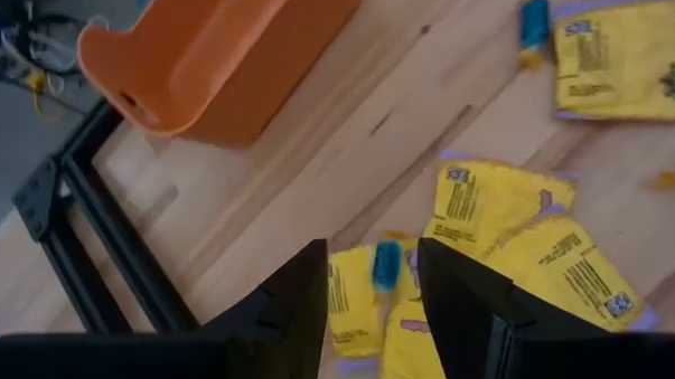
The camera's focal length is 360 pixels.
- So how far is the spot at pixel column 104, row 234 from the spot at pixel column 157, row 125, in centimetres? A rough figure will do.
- ~13 cm.
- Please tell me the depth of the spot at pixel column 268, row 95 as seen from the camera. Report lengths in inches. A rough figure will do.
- ~10 in.
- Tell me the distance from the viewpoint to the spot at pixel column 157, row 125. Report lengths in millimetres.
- ~240 mm.
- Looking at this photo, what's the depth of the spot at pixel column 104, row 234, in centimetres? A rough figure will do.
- ~30 cm.
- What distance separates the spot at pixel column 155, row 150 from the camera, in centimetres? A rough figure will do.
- ~33 cm.
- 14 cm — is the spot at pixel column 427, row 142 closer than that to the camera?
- No.
